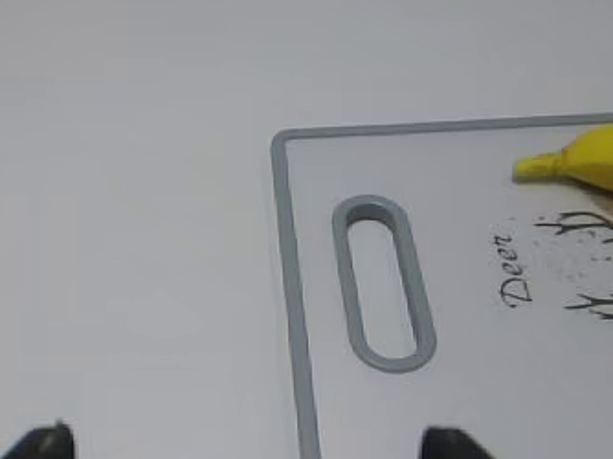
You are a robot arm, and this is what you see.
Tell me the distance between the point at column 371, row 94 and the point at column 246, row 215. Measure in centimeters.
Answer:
12.6 centimeters
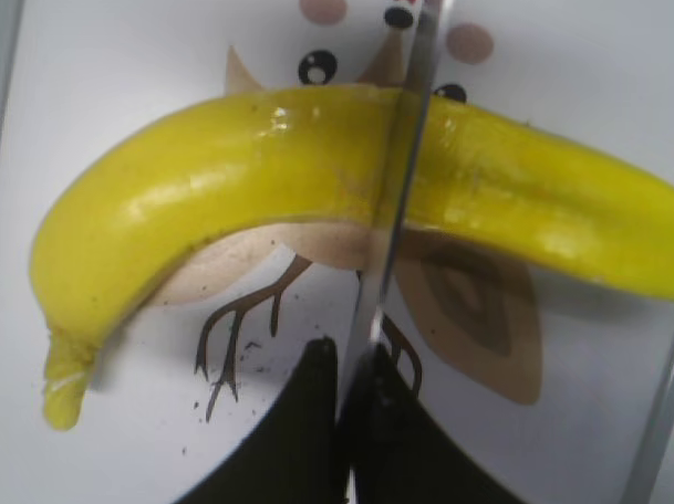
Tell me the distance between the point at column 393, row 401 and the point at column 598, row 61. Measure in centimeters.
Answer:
11.2 centimeters
